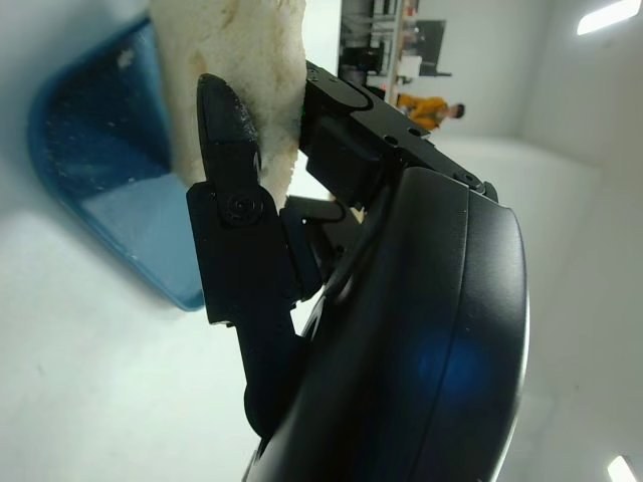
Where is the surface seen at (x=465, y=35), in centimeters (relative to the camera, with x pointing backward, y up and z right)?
(-370.3, 248.0, 191.3)

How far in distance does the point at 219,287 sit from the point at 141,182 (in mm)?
126

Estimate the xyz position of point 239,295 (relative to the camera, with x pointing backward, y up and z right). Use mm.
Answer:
(-74, -15, -18)

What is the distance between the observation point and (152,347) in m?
0.208

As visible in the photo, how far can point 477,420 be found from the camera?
0.053 m

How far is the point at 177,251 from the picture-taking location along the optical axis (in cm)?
20.7

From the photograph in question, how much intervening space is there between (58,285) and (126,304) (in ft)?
0.146

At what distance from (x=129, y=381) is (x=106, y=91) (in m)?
0.170

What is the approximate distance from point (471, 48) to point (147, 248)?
4.756 meters

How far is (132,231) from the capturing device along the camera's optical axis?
0.556 ft

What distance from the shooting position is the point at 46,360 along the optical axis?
0.457ft

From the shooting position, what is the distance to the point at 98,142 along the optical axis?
14.1 centimetres

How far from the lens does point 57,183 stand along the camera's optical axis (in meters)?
0.128

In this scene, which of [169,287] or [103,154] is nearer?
[103,154]

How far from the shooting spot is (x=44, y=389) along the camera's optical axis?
0.140 m

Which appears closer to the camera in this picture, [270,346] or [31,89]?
[270,346]

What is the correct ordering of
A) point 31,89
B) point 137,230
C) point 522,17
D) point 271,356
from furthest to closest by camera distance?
point 522,17 → point 137,230 → point 31,89 → point 271,356
